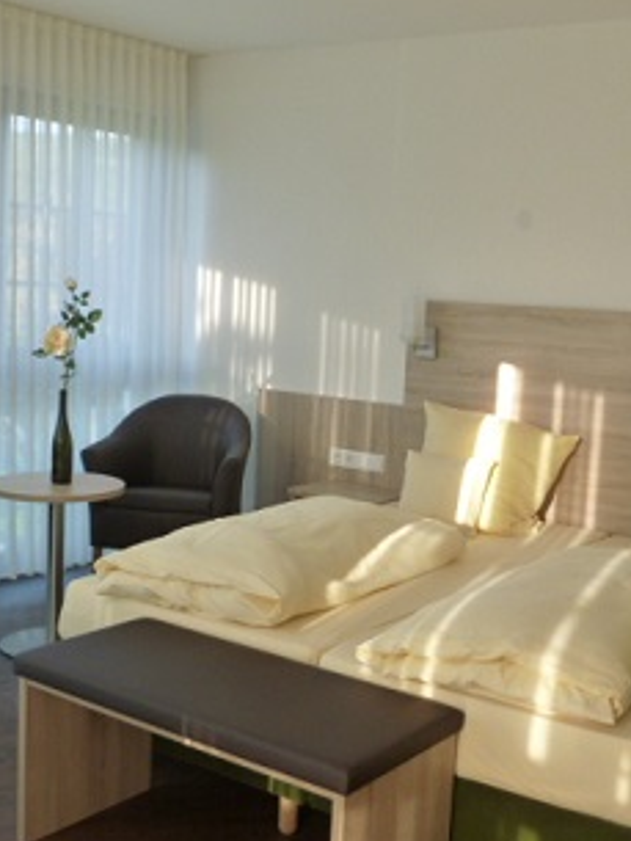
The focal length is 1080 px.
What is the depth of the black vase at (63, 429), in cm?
420.6
